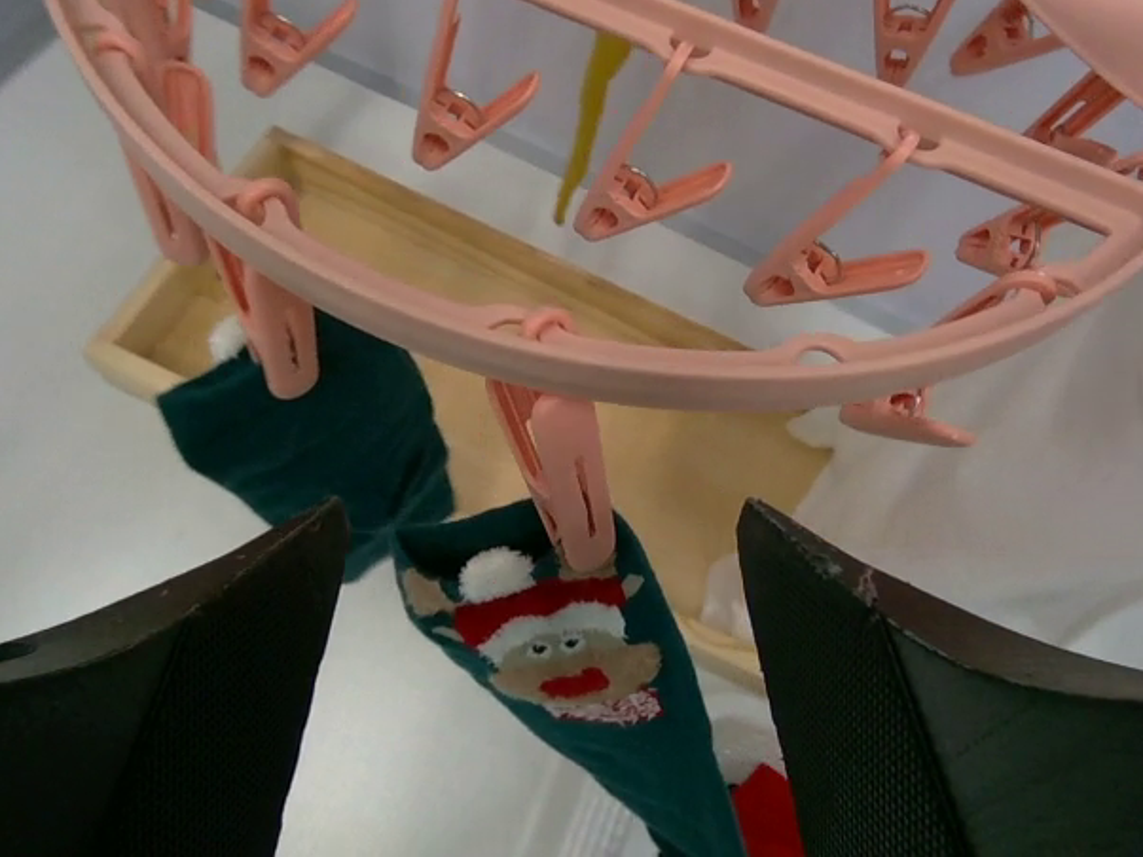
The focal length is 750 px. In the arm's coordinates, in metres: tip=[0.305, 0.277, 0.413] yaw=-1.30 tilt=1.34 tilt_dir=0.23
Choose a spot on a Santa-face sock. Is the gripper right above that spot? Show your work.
Santa-face sock: at (580, 653)
Spot straight below the gripper: (496, 588)
Gap right in the picture ~ 0.030 m
Gap up in the picture ~ -0.014 m
Picture right, in the arm's axes = (cos(yaw), sin(yaw)) = (cos(-1.30), sin(-1.30)) = (0.267, -0.964)
Picture up, in the arm's axes = (-sin(yaw), cos(yaw)) = (0.964, 0.267)
Move = gap right * picture right + gap up * picture up = 0.030 * (0.267, -0.964) + (-0.014) * (0.964, 0.267) = (-0.005, -0.033) m
New position = tip + move = (0.305, 0.277) + (-0.005, -0.033) = (0.300, 0.244) m
Length of the move = sqrt((-0.005)**2 + (-0.033)**2) = 0.033 m
Lined up (within 0.02 m)? 0.033 >= 0.02, so no
